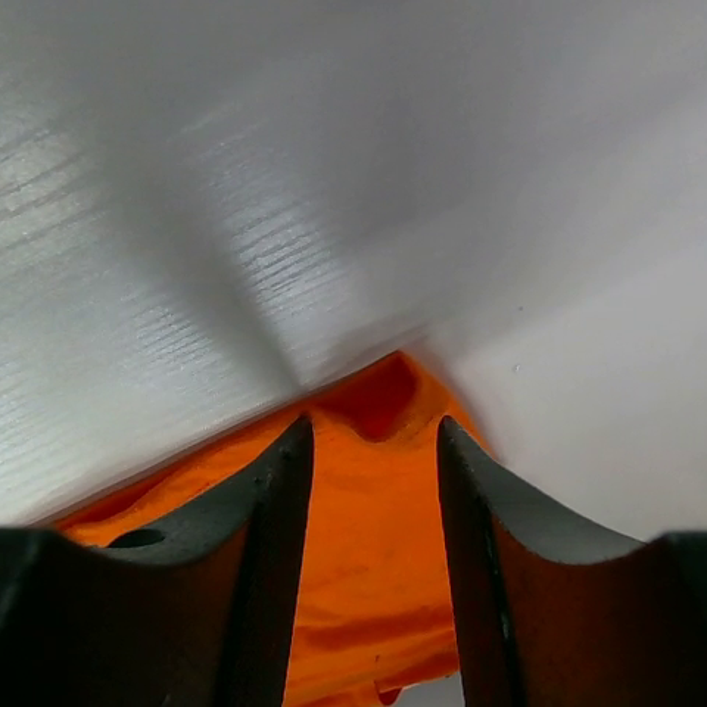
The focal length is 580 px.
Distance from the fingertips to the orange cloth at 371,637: twenty-nine centimetres.
